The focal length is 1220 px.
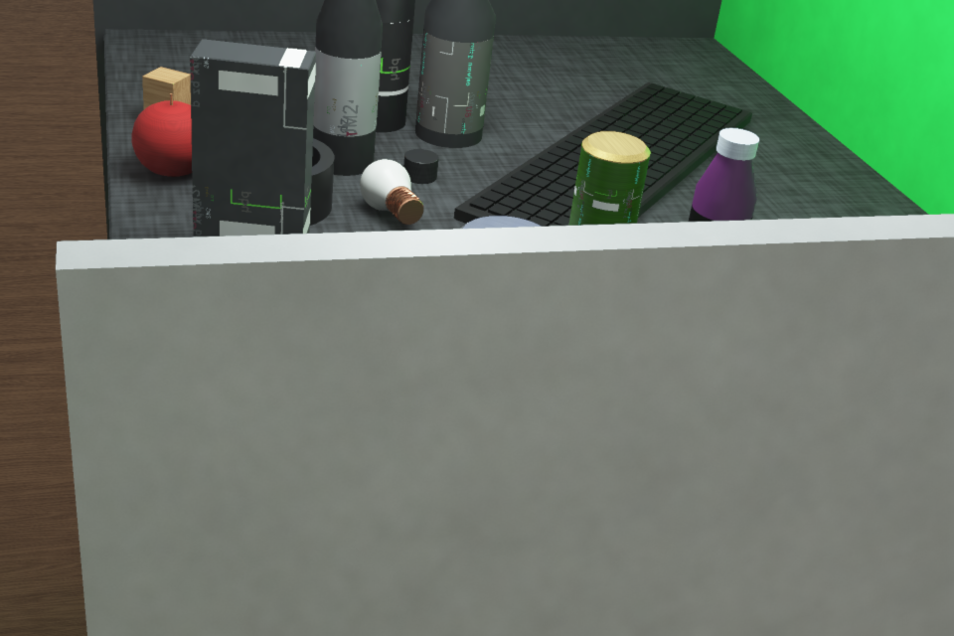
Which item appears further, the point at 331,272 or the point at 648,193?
the point at 648,193

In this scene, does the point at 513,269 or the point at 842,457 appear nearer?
the point at 513,269

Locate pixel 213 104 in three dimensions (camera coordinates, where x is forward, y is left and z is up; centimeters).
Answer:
(91.7, 19.9, 16.1)

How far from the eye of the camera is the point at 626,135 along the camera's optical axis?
951 mm

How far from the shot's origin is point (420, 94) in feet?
4.00

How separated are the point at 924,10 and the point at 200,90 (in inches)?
28.57

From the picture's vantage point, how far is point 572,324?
1.567 feet

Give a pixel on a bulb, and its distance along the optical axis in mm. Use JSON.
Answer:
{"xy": [391, 191], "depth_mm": 1056}

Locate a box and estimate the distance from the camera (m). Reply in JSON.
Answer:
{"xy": [251, 138], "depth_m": 0.930}

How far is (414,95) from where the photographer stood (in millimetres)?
1339

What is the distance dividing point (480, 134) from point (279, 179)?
345mm

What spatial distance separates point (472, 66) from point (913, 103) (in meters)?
0.45

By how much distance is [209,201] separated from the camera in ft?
3.15

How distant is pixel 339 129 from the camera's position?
1.12 meters

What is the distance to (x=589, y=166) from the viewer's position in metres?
0.93

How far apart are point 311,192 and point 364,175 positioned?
5.9 cm

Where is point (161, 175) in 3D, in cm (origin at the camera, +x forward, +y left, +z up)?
(110.7, 28.7, 13.0)

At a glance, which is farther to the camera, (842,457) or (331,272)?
(842,457)

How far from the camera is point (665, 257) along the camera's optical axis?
47.2cm
